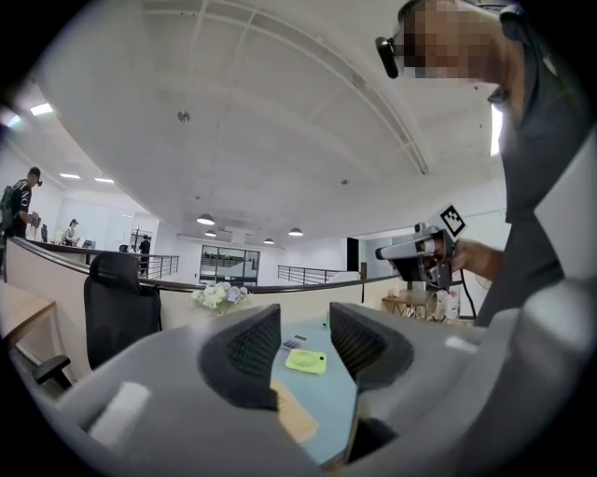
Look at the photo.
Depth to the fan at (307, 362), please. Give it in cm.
About 46 cm
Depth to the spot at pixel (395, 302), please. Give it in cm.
About 154 cm
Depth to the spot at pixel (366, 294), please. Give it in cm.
About 147 cm
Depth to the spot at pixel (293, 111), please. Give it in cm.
About 190 cm
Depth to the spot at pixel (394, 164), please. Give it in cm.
About 291 cm
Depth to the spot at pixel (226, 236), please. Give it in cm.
About 640 cm
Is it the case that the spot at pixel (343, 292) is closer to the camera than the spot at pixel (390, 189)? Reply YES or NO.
YES
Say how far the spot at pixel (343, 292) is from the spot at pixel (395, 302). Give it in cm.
About 91 cm
